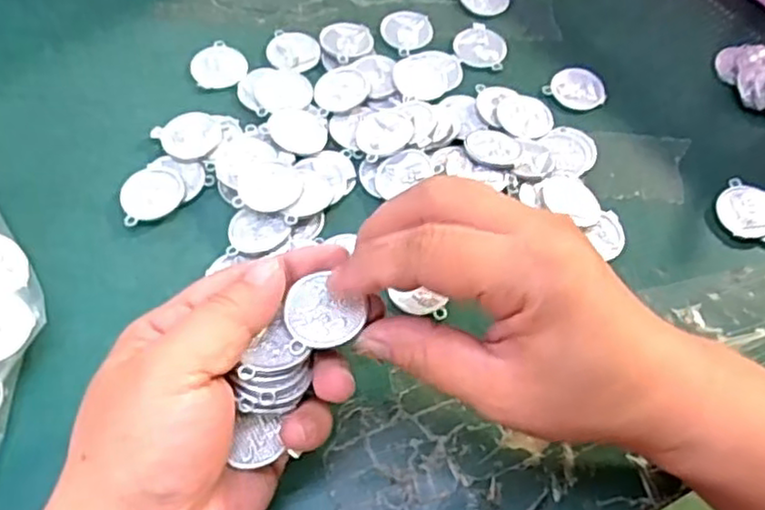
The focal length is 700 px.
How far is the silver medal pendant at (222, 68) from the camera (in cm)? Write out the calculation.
Edges: (189, 65), (248, 65)
Physical span ~ 3.3 cm
Apparent span = 248 - 189 = 59 px
Distance from the camera = focal length * physical span / apparent span = 700 * 3.3 / 59 = 39.2 cm
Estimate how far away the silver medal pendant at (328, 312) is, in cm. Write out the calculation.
Edges: (282, 310), (368, 310)
Physical span ~ 3.0 cm
Apparent span = 368 - 282 = 86 px
Distance from the camera = focal length * physical span / apparent span = 700 * 3.0 / 86 = 24.4 cm
